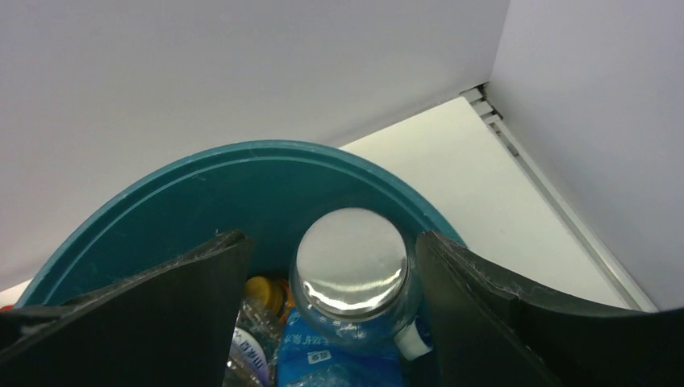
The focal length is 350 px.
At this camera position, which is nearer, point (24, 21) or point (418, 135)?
point (24, 21)

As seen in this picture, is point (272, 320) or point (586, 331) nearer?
point (586, 331)

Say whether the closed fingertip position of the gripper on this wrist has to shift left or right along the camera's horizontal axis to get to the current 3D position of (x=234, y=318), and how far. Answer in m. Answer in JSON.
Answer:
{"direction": "left", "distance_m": 0.036}

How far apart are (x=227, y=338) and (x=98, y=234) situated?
0.13 metres

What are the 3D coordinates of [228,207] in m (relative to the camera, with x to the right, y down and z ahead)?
(-0.072, 0.009, 0.228)

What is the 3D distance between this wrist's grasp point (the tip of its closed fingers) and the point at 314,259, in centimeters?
2.3

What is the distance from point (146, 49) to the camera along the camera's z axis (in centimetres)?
31.3

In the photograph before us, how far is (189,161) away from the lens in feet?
0.66

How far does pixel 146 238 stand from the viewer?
8.41 inches

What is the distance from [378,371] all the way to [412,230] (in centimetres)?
10.4

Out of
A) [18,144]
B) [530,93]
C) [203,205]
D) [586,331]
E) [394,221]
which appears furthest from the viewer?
[530,93]

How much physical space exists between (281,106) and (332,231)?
294mm

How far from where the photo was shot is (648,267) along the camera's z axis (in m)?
0.38

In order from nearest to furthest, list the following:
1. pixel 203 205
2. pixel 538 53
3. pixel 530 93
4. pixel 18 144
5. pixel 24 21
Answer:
pixel 203 205 < pixel 24 21 < pixel 18 144 < pixel 538 53 < pixel 530 93

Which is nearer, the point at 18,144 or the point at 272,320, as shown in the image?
the point at 272,320

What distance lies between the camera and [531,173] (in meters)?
0.47

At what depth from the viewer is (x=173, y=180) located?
206 mm

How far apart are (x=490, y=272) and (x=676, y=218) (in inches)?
14.34

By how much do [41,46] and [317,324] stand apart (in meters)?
0.32

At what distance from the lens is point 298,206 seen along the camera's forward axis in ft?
0.76

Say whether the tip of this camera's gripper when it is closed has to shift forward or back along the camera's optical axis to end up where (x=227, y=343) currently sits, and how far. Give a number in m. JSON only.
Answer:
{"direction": "back", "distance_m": 0.028}

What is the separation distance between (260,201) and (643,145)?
0.36m

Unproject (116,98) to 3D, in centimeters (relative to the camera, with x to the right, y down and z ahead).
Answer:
(-22.0, -9.3, 34.2)

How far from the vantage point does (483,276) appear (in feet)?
0.30

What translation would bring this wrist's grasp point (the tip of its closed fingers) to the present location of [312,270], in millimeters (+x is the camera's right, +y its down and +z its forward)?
(-10, 18, 15)

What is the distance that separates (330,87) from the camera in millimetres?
430

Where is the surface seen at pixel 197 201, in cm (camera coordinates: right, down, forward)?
(-8.8, 0.5, 21.6)
